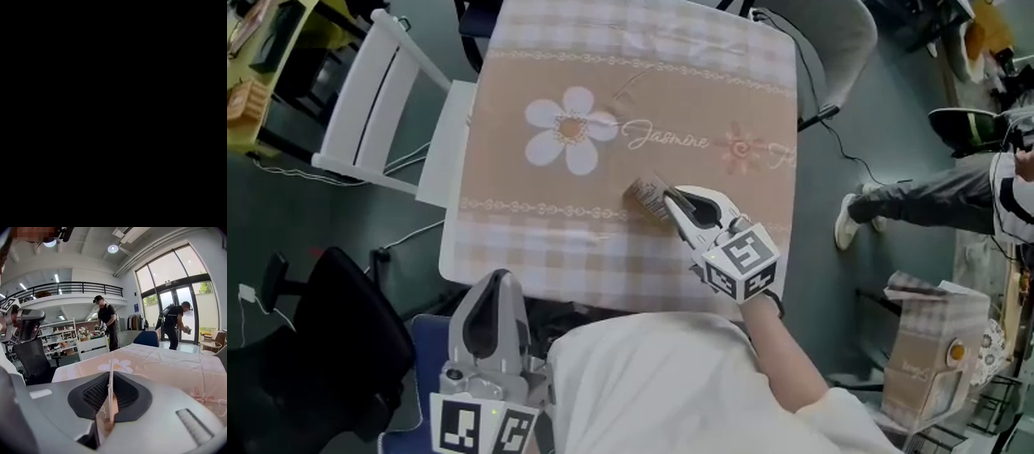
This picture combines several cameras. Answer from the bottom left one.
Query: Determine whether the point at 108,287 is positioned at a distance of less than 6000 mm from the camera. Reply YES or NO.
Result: YES
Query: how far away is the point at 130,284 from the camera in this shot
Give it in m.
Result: 3.353
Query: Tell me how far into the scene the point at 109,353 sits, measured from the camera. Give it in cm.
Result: 52.1
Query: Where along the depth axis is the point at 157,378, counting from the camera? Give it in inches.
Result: 8.1
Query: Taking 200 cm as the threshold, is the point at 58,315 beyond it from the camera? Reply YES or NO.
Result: YES
